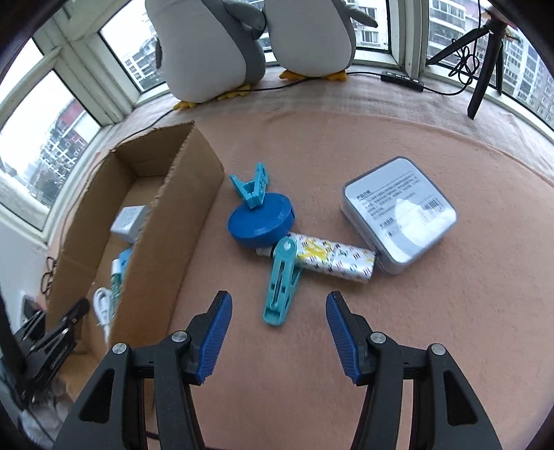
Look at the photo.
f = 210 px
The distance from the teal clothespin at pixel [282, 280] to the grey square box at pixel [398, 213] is 9 centimeters.
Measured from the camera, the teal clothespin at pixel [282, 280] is 13 centimeters away.
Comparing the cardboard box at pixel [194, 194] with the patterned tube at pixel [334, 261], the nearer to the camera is the patterned tube.
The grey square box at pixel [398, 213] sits 12 centimeters from the camera.
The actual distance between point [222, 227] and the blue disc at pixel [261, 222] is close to 5 centimeters.
